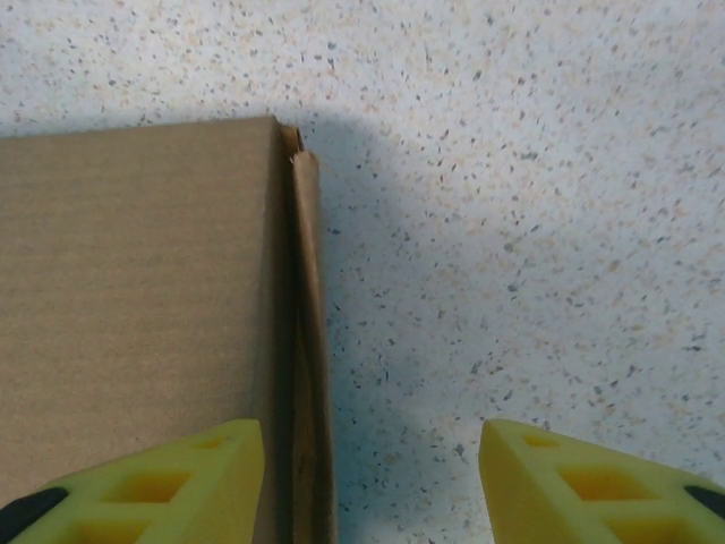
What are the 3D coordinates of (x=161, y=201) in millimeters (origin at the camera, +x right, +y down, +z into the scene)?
(-62, -23, 135)

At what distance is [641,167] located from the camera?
19.3 centimetres

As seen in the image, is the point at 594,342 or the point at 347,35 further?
the point at 347,35

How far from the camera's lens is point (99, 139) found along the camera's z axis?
144 mm

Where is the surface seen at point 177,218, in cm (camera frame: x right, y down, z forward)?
(-5.6, -1.8, 13.3)

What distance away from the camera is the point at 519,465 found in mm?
71

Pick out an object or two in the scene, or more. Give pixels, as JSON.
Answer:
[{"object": "side wall", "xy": [306, 340]}]

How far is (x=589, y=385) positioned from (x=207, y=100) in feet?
0.692

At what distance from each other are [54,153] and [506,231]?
6.67 inches

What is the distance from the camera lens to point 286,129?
15.0 cm

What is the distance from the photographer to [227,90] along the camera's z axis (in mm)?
213

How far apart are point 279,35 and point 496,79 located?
108mm

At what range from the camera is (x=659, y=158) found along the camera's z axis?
0.634ft

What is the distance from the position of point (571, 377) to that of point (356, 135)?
0.453 feet

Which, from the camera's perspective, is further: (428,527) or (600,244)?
(600,244)

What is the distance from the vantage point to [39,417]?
4.48 inches

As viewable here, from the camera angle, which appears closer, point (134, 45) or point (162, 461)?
point (162, 461)

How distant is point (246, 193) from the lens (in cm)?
13.5
